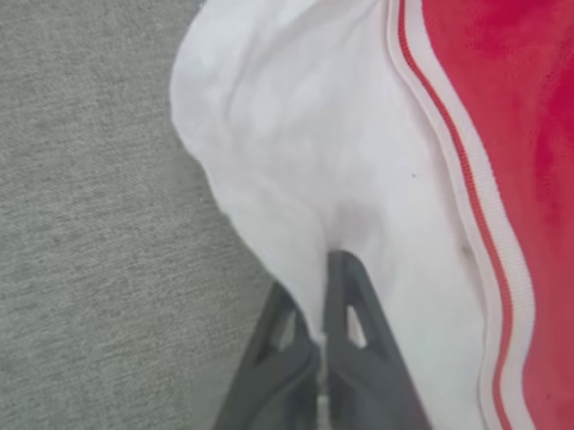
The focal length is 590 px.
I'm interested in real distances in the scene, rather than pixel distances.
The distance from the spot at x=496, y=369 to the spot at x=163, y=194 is 0.110 metres.
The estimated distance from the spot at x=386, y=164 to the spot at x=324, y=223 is 0.033 metres.
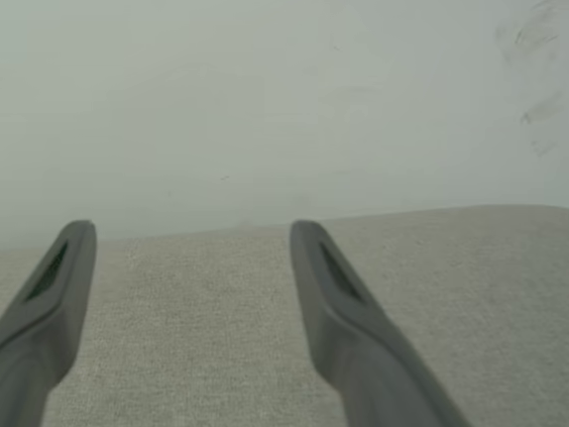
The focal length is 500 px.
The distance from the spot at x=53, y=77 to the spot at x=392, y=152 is 0.410 metres.
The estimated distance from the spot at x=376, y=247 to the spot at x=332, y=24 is 0.267 metres.
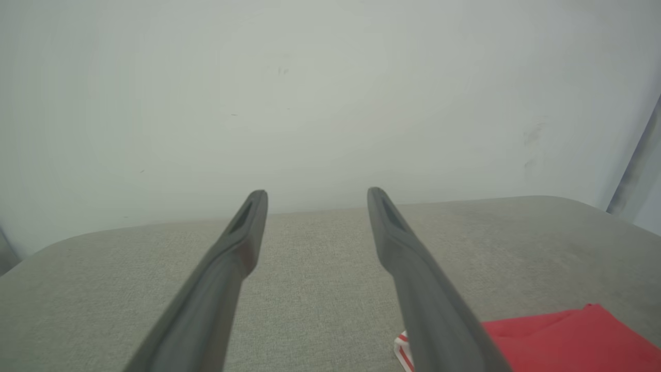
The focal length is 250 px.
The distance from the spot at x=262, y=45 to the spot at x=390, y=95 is 0.307 metres.
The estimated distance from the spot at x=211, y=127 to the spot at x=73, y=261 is 0.329 metres.
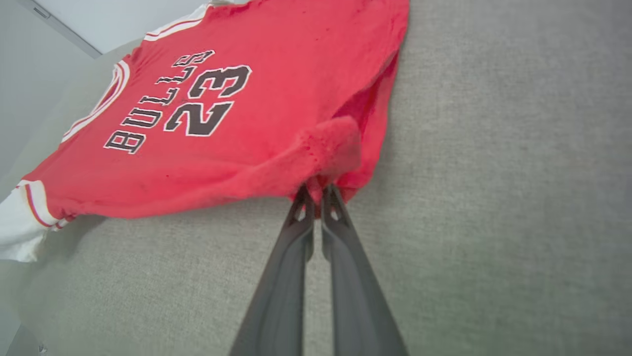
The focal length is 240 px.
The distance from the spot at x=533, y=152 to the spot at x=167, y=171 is 0.242 metres.
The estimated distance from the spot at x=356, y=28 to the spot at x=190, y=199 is 0.198 metres.
